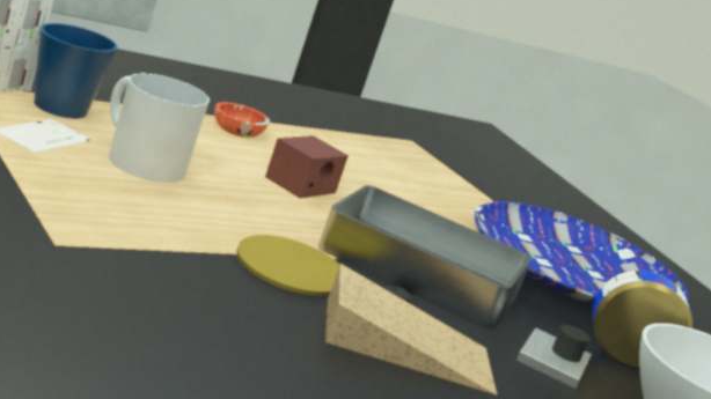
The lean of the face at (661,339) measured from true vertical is 17 degrees.
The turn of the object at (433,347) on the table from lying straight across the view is 0 degrees.
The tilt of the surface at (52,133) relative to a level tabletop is 0 degrees.
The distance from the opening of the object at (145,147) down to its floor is 7.7 cm.
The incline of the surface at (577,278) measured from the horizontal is 0 degrees.
